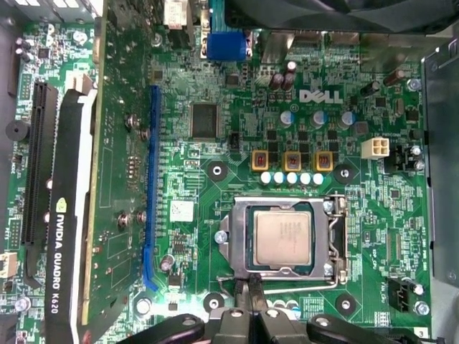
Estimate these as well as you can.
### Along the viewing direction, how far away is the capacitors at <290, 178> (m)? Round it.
0.16 m.

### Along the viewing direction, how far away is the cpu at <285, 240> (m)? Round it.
0.16 m.

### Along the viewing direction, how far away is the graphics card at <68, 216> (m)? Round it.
0.09 m.

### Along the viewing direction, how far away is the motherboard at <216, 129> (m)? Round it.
0.17 m.

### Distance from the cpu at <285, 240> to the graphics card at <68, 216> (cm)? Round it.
11 cm.

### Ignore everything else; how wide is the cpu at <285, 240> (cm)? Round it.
3 cm.

